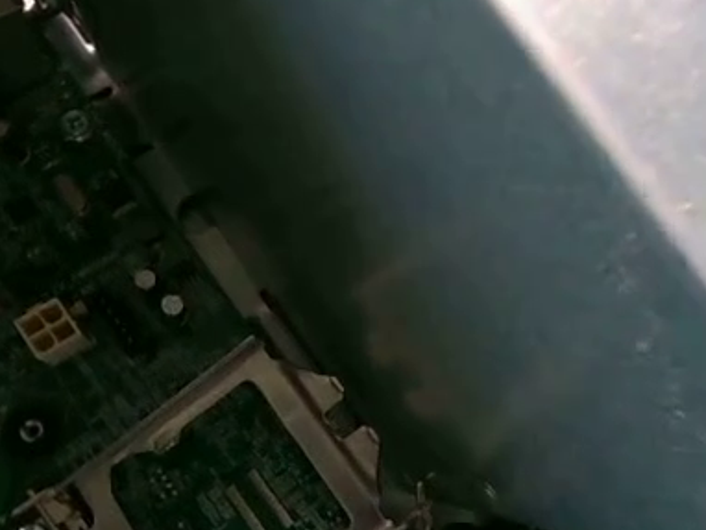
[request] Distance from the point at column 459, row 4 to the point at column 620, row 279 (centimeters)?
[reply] 2.0 cm
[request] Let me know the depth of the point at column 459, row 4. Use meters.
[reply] 0.043 m
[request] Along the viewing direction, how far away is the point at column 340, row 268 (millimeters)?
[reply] 110 mm
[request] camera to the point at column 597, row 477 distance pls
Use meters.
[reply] 0.068 m
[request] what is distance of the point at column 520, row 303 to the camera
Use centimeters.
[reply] 6.0 cm
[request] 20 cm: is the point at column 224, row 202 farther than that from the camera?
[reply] no
